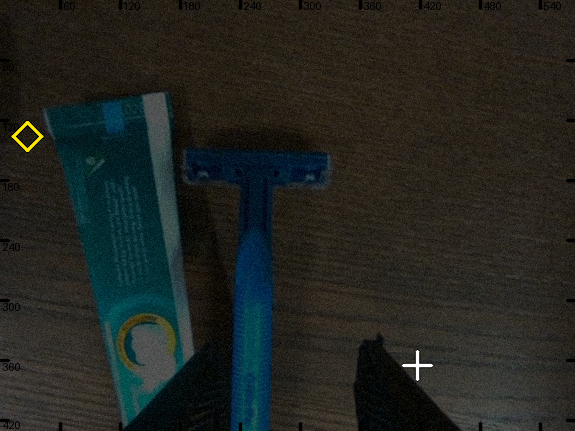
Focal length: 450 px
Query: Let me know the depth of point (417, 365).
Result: It's roughly 0.141 meters from the lens.
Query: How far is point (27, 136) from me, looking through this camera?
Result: About 0.135 meters.
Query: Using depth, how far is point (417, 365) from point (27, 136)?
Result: Roughly 0.138 meters in a straight line.
